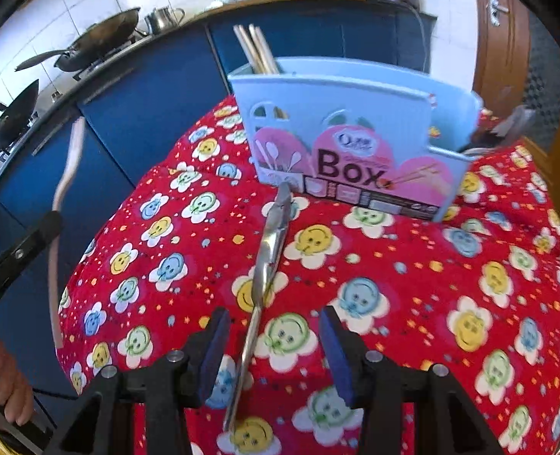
Question: Measure how much further back the spot at pixel [113, 253] is relative to the spot at pixel [201, 286]. [millimeters] Roughly is fine.
Answer: about 42 mm

Question: Measure how much further back the spot at pixel [160, 335] is relative to the spot at pixel [240, 373]. [millimeters] Roughly is fine.
Answer: about 27 mm

Question: Measure how much further back the spot at pixel [204, 203] is relative to the spot at pixel [153, 287]. [millimeters] Roughly is fine.
Answer: about 49 mm

Question: Report the depth value at the spot at pixel [415, 121]. [millimeters] Roughly is fine.
Answer: about 117 mm

